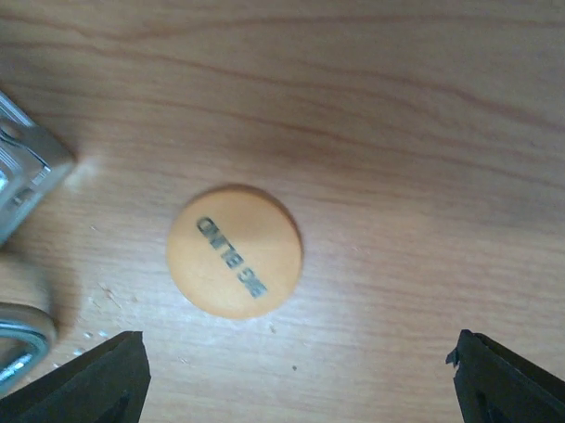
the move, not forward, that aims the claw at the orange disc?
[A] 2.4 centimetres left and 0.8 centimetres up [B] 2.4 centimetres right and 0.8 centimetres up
[A]
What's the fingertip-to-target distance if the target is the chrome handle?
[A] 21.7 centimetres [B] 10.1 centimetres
[B]
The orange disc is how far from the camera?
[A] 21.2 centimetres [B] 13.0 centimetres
[B]
